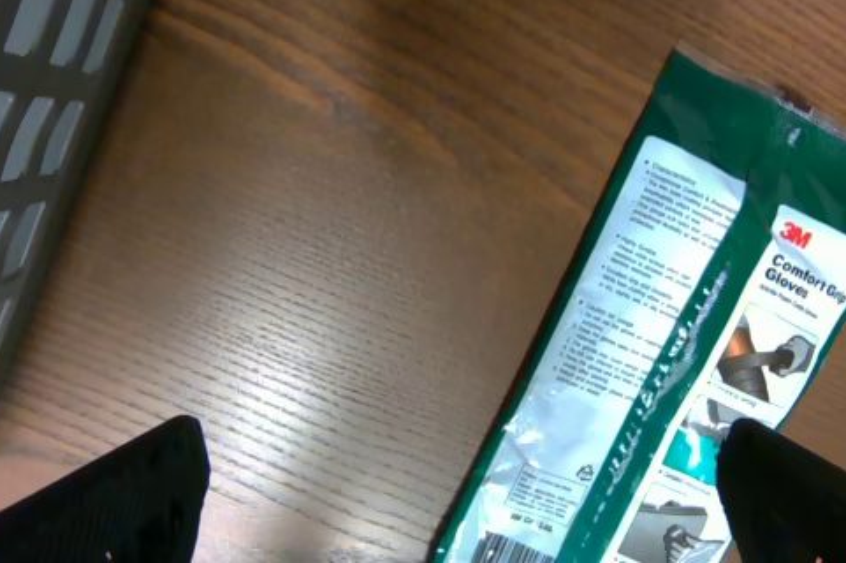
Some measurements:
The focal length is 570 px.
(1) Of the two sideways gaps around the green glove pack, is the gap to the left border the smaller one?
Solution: no
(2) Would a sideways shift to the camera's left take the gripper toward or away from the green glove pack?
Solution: away from
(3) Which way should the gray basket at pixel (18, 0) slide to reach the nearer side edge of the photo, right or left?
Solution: left
